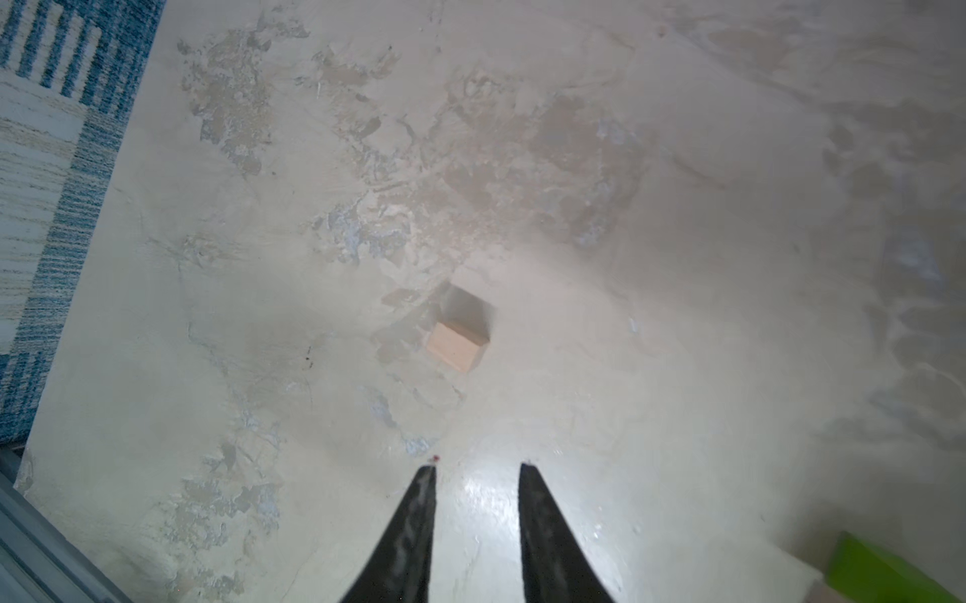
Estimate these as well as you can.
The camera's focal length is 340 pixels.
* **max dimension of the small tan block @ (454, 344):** 32 mm
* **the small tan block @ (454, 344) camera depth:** 201 mm
